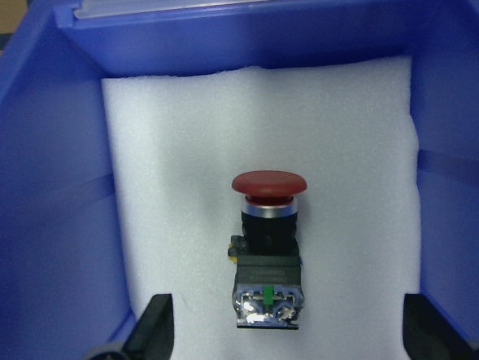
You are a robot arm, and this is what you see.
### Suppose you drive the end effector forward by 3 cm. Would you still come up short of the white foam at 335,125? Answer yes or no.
Yes

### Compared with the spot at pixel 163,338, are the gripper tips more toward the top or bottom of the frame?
The gripper tips are closer to the top edge than the spot at pixel 163,338.

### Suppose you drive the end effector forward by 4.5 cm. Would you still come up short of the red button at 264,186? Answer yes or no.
No

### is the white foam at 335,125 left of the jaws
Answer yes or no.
No

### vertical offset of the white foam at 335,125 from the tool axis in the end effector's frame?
The up/down offset of the white foam at 335,125 from the tool axis, in gripper coordinates, is 0.074 m up.

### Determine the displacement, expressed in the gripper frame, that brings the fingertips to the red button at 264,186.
The hand-frame displacement from the fingertips to the red button at 264,186 is 0.012 m left, 0.045 m up and 0.024 m forward.

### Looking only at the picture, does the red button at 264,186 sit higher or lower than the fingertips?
The red button at 264,186 is higher in the picture.

